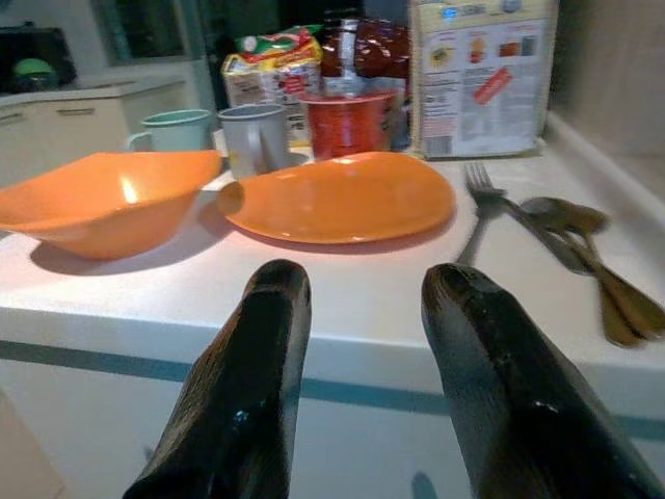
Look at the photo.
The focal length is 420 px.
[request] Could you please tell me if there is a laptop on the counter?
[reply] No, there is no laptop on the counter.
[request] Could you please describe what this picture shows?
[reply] A dark two-fingered gripper faces a white counter holding orange dishware, mugs, metal cutlery, a red tub and several packaged goods.
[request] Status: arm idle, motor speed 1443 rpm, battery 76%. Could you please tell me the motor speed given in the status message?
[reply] The motor speed is 1443 rpm.
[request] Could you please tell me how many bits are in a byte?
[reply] Eight bits.
[request] which one is more distant the orange bowl at column 103, row 202 or the red cup at column 349, row 123
[reply] the red cup
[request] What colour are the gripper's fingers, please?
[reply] The gripper's fingers are black.
